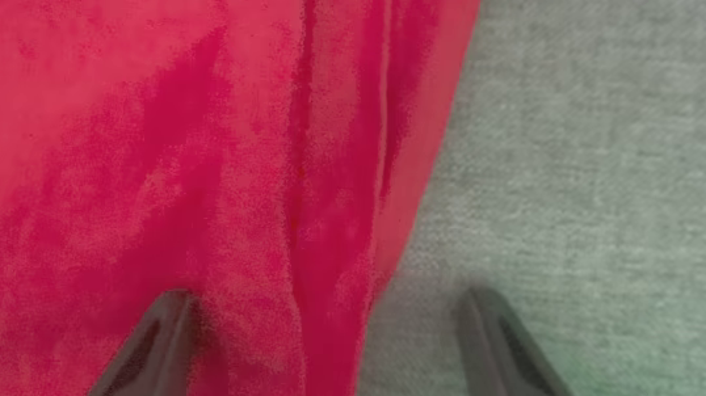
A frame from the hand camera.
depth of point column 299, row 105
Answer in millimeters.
101

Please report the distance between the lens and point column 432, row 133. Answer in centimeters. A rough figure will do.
10

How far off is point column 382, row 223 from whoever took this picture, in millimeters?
99

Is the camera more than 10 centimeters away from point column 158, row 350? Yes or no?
no

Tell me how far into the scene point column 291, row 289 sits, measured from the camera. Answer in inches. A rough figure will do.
4

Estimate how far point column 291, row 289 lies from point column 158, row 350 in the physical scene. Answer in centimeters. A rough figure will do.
2

